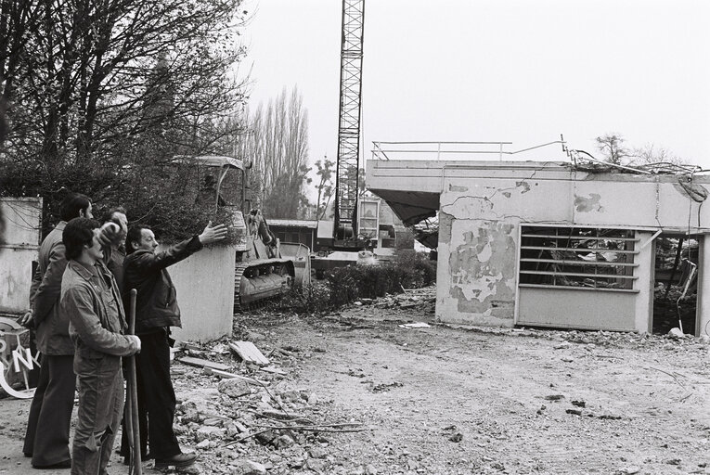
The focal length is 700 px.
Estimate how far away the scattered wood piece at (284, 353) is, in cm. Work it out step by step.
Edges: (271, 349), (295, 355)
Real size ≈ 37.3 cm
Apparent size = √((295 - 271)² + (355 - 349)²) = 25 px
Depth = focal length · real size / apparent size = 700 · 37.3 / 25 = 1044.4 cm
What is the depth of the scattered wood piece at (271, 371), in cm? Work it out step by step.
Edges: (259, 367), (287, 373)
Real size ≈ 39.0 cm
Apparent size = √((287 - 259)² + (373 - 367)²) = 29 px
Depth = focal length · real size / apparent size = 700 · 39.0 / 29 = 941.4 cm
